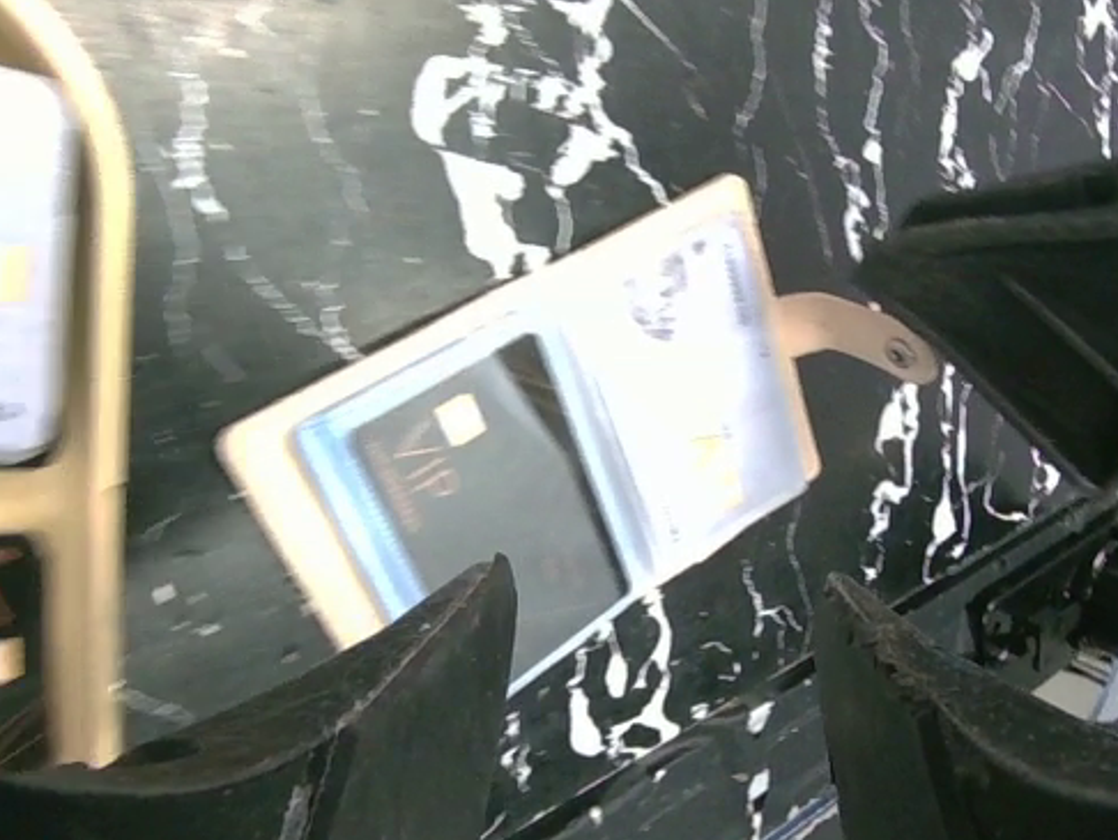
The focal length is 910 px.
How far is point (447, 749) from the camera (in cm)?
10.8
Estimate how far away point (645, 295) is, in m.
0.243
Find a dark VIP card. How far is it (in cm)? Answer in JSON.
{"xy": [475, 468], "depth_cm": 22.3}
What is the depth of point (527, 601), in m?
0.243
